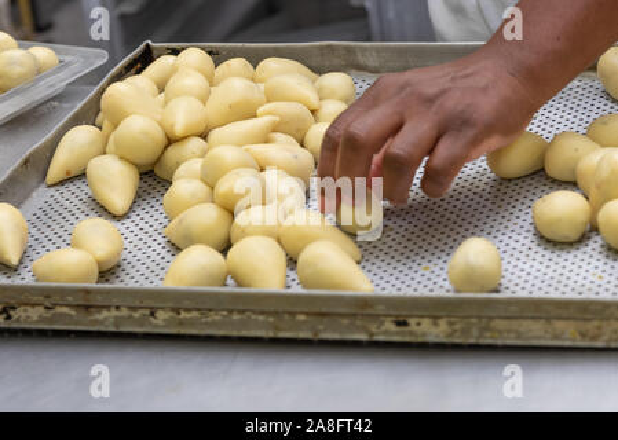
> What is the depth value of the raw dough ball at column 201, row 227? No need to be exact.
Approx. 782 millimetres.
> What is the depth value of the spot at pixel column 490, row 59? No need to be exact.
Approx. 782 millimetres.
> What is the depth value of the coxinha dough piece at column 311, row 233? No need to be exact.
Approx. 769 millimetres.
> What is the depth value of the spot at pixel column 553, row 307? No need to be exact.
Approx. 680 millimetres.
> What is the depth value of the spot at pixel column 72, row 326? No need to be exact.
Approx. 733 millimetres.
